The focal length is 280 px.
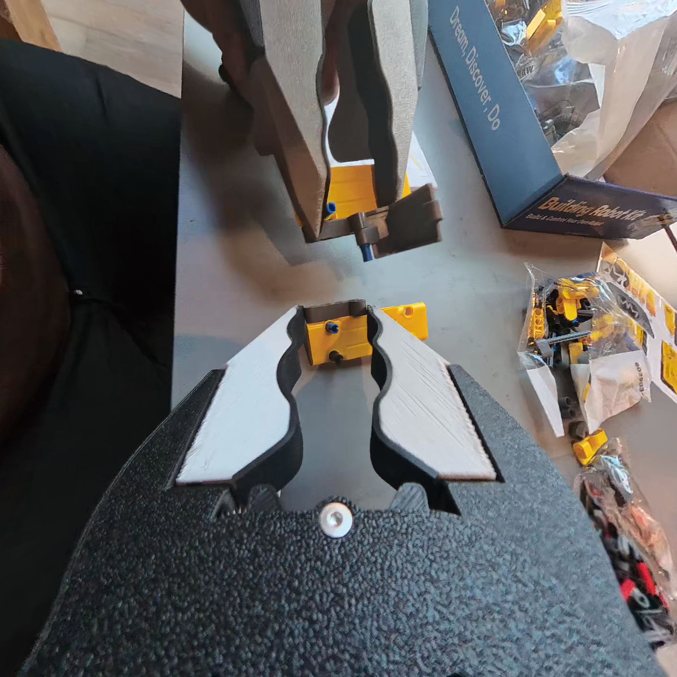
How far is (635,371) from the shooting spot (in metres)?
0.213

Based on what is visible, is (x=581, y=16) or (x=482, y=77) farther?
(x=482, y=77)

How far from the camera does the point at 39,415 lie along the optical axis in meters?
0.184

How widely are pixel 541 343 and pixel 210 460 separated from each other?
23.9 centimetres

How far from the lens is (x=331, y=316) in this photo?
0.488ft

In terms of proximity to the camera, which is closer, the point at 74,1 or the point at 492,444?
the point at 492,444

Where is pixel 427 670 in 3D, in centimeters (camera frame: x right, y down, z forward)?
(1.2, 4.3, 3.7)

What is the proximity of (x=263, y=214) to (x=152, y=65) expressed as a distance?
1.357 meters

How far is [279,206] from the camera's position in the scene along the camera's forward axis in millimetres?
182

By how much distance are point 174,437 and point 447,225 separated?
240 millimetres

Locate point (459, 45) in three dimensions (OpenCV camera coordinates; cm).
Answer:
(12.1, -29.3, 28.4)

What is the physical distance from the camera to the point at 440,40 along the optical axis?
30.7cm

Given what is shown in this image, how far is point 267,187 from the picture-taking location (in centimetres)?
18.3

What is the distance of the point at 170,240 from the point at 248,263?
8.53 inches

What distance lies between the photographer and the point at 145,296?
317 millimetres

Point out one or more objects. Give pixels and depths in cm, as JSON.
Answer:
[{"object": "dark beam", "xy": [335, 309], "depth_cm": 14.9}, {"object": "blue box", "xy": [513, 121], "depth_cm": 24.0}]

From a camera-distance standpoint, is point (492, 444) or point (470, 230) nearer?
point (492, 444)

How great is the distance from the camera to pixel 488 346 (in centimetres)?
20.7
